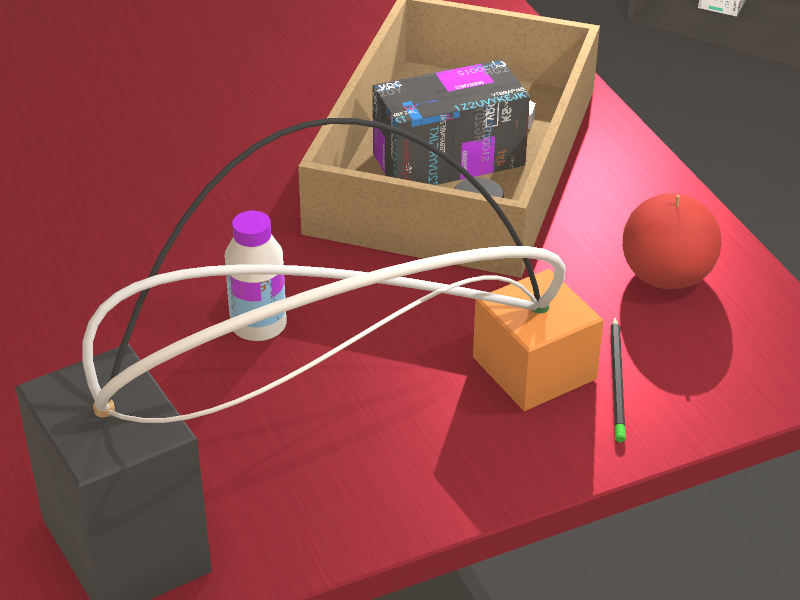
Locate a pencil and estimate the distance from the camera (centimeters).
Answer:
(617, 382), 130.6 centimeters

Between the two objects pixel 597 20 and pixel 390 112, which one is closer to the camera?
pixel 390 112

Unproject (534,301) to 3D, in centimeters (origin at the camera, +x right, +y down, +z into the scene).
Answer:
(10.4, 0.1, 127.2)

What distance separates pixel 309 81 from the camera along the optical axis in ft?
5.389

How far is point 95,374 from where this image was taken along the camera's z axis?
108.3cm

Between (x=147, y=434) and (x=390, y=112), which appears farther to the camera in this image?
(x=390, y=112)

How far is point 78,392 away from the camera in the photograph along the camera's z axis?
1108 millimetres

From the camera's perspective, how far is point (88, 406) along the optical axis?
109.8 cm

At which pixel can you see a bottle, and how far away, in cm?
(255,287), 131.5 cm

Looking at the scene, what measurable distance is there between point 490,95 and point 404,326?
248mm

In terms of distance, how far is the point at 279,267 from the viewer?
111.8 cm

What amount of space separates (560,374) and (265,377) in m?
0.236

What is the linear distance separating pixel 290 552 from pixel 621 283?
0.402 m

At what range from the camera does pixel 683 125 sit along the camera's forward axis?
103.87 inches

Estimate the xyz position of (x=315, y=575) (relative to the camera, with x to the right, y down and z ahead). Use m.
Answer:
(-0.060, 0.195, 1.167)

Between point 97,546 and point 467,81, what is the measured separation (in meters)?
0.606

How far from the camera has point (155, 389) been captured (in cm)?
111.0

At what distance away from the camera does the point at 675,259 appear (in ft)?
4.444
